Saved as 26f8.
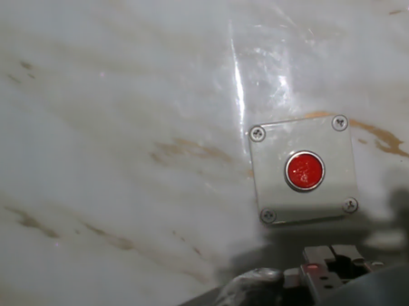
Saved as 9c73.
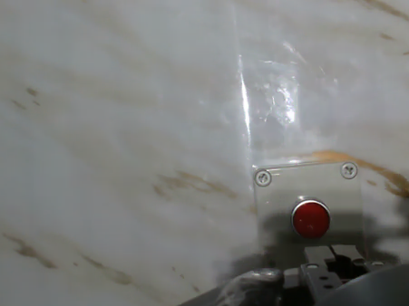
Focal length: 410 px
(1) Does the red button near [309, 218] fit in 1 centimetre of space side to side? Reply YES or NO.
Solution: NO
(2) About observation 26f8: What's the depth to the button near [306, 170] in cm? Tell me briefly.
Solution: The z-distance from the camera to the button near [306, 170] is 28.9 centimetres.
